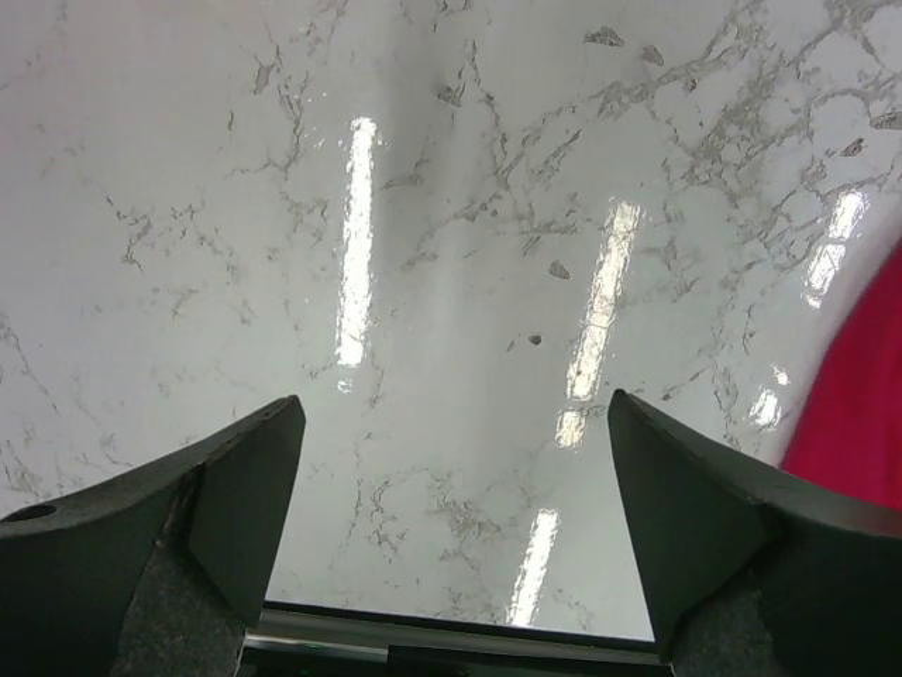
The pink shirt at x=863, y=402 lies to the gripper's right.
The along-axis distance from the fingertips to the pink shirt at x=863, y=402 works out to 6.4 centimetres.
